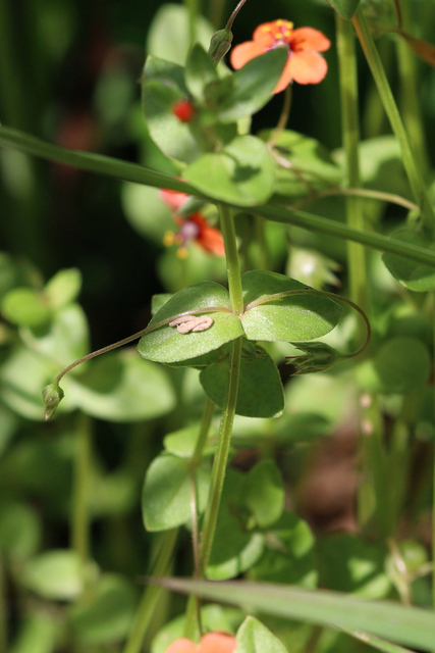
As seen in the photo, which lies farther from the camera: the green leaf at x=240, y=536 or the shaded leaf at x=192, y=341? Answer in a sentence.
I think the green leaf.
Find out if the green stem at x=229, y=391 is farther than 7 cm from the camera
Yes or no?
Yes.
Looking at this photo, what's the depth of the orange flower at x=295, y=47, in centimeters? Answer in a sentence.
Its depth is about 13.9 cm.
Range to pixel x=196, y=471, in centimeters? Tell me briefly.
Around 13.9 cm.
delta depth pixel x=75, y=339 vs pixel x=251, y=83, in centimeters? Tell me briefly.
Around 6.7 cm, I think.
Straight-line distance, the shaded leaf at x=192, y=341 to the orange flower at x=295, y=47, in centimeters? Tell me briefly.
Approximately 4.8 cm.
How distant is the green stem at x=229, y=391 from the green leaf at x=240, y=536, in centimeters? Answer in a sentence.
They're about 3.4 cm apart.
